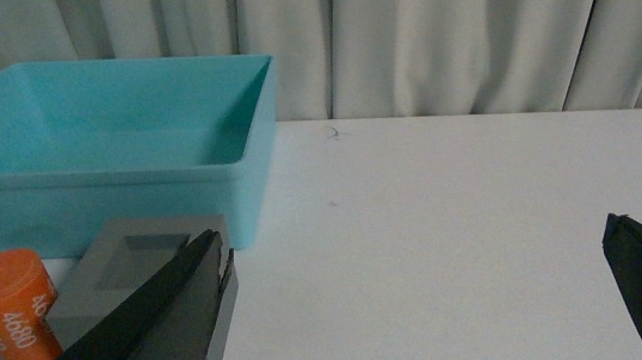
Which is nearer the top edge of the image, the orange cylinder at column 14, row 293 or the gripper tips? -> The gripper tips are closer to the top edge than the orange cylinder at column 14, row 293.
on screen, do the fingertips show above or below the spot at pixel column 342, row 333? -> The fingertips appear above the spot at pixel column 342, row 333 in the picture.
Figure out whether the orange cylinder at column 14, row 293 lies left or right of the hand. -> My answer: left.
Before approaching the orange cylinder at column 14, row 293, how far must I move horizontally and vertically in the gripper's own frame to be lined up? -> It's 232 mm left and 179 mm down in the gripper's frame.
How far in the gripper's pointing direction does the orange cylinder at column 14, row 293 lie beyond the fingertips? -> Roughly 136 mm ahead of the tips.
